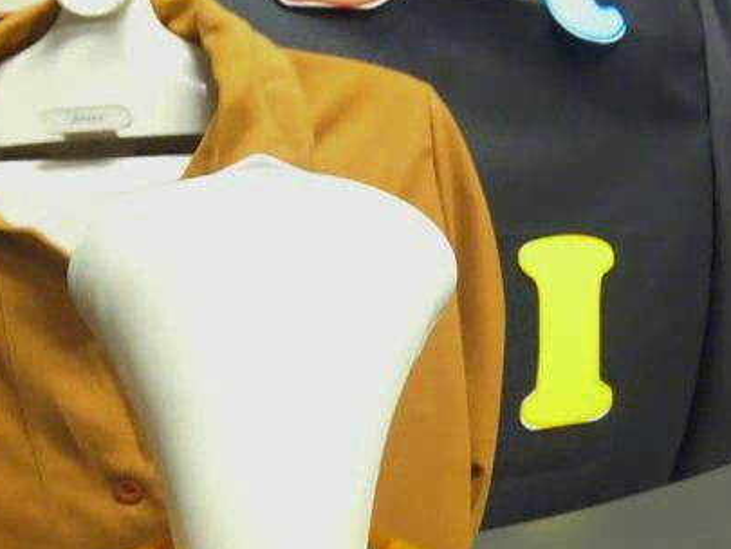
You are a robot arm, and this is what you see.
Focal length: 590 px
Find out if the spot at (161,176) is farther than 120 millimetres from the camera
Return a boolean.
true
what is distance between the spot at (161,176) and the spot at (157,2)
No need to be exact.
About 139 millimetres, straight-line.
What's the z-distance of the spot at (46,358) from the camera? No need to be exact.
236 millimetres or so.
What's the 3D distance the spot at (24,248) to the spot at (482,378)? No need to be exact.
Around 235 millimetres.
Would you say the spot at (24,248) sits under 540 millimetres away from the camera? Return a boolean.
true
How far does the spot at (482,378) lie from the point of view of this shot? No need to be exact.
300 millimetres or so.
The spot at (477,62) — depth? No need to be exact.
Close to 793 millimetres.
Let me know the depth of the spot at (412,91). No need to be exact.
Close to 316 millimetres.
